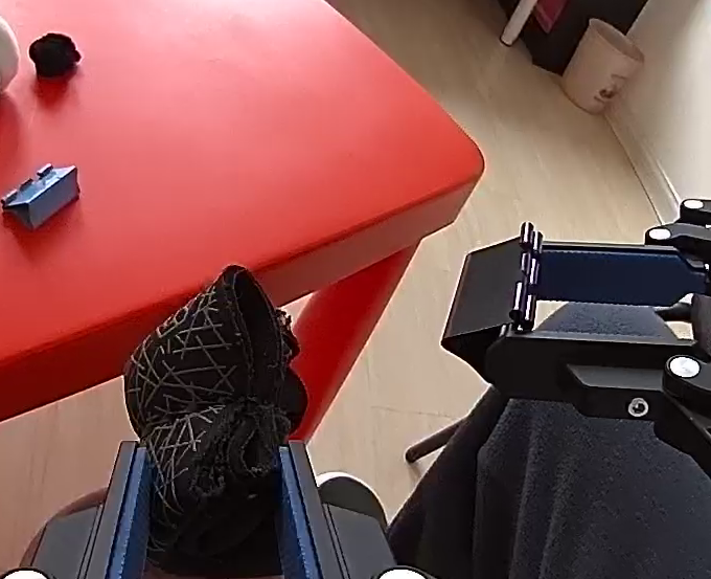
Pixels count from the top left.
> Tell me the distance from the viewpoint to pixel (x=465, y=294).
175 mm
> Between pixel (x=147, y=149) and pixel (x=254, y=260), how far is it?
83 mm
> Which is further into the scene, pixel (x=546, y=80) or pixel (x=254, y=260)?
Pixel (x=546, y=80)
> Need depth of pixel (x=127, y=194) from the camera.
280 mm
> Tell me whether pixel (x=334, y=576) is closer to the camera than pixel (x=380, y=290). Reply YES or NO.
YES
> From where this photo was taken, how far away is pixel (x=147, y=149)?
303 mm
